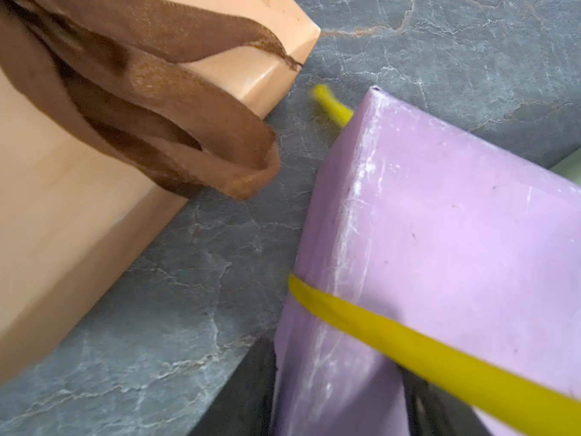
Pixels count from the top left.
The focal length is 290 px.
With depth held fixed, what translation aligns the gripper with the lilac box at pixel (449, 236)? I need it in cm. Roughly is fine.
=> Right by 4cm, up by 3cm
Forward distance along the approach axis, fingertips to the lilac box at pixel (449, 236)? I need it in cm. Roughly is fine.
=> 2cm
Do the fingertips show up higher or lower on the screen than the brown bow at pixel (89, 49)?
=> Lower
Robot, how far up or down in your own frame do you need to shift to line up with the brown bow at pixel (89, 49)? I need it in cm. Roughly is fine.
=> Up by 8cm
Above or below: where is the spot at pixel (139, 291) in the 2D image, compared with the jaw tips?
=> Above
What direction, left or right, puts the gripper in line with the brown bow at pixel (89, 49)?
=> Left
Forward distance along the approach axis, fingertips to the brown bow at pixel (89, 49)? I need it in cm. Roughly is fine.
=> 4cm
